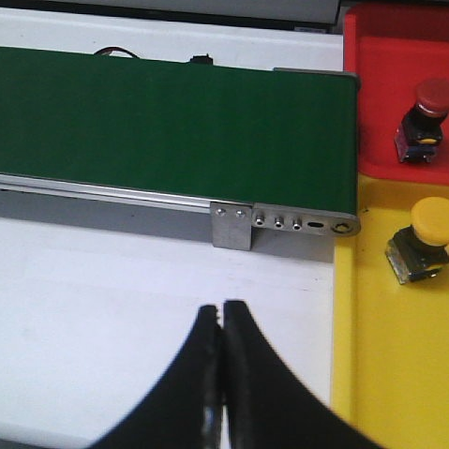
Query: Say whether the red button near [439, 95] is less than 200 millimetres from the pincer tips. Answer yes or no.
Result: no
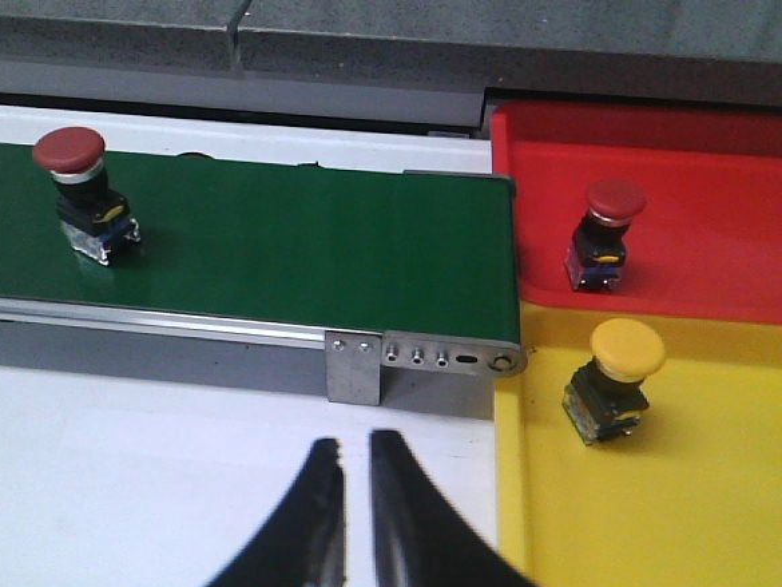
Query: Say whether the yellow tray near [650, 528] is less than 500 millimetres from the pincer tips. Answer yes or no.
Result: yes
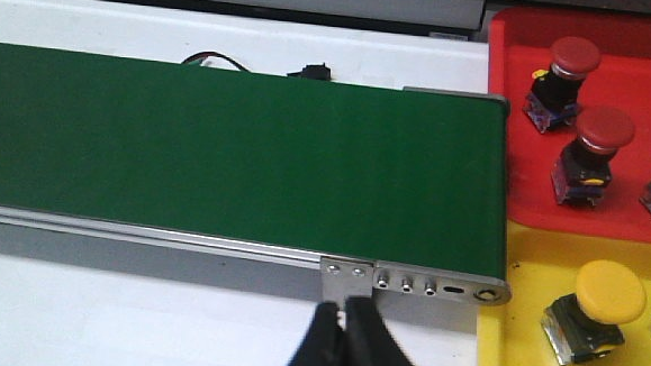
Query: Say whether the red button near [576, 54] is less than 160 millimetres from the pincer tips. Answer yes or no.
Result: no
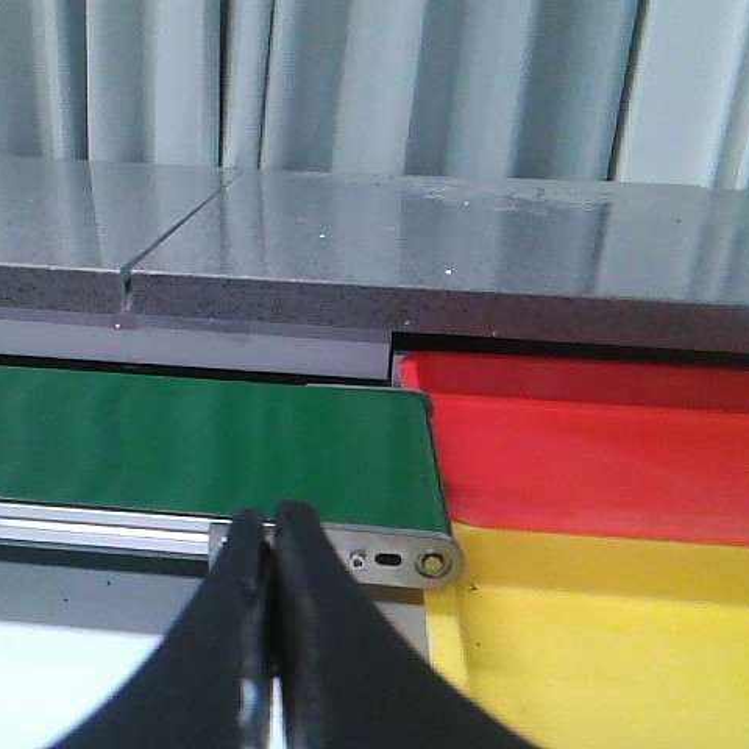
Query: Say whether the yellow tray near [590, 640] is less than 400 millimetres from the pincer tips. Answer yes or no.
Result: yes
